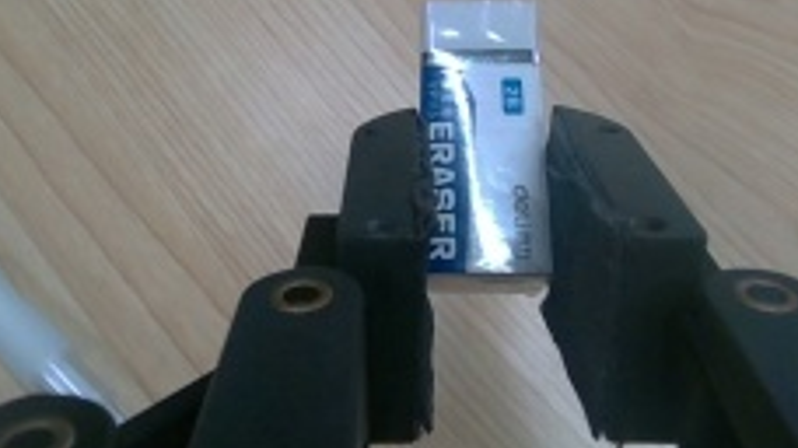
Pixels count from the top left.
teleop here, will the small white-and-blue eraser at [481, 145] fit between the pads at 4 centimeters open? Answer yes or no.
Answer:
Yes
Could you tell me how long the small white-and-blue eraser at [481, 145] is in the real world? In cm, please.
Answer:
It's about 3.7 centimeters long.
